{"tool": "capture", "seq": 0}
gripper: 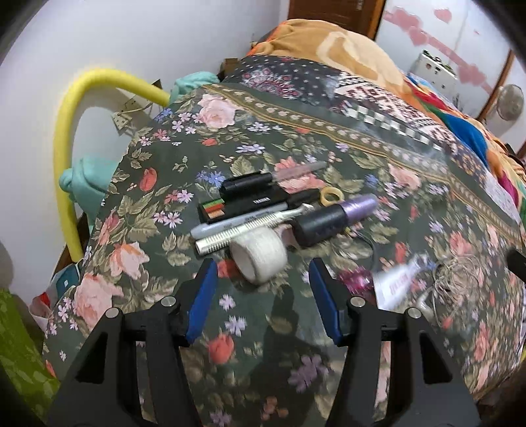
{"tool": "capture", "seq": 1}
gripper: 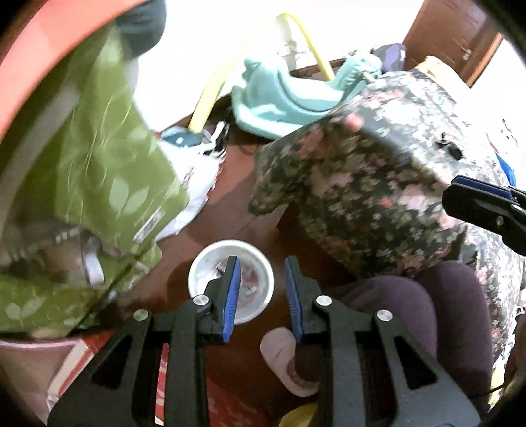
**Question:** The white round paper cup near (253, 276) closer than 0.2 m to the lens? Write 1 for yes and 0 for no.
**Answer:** 0

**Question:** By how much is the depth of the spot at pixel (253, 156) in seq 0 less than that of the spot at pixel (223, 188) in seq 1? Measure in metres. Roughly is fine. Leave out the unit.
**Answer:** 0.51

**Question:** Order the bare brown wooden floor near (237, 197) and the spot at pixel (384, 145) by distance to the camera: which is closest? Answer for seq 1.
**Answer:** spot at pixel (384, 145)

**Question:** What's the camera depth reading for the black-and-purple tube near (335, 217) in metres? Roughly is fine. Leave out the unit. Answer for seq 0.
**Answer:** 0.16

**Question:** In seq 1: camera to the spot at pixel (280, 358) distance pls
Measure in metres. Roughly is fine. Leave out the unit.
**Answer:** 0.43

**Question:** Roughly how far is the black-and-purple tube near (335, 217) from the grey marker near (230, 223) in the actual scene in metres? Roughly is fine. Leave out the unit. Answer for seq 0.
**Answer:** 0.08

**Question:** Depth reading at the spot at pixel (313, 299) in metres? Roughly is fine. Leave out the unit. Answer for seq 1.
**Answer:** 0.08

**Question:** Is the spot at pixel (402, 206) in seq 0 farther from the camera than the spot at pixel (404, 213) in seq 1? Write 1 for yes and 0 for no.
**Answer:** 0

